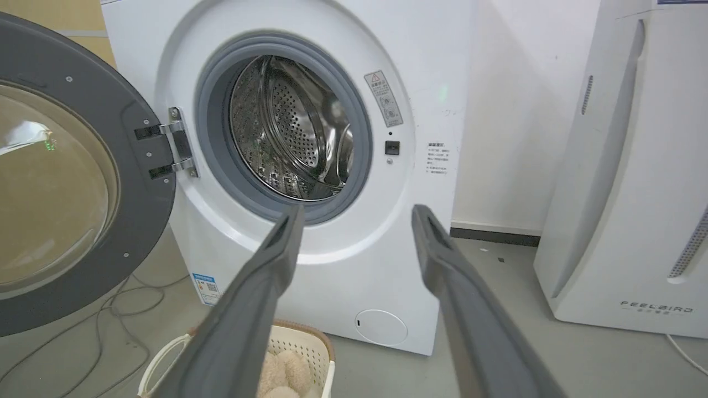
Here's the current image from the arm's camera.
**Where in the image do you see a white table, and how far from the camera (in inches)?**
Not found

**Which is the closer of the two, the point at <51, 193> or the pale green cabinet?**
Can't see any pale green cabinet

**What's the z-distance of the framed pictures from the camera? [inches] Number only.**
Not visible

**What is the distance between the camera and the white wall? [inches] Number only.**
30.8

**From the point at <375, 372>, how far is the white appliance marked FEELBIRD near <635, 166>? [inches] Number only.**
25.0

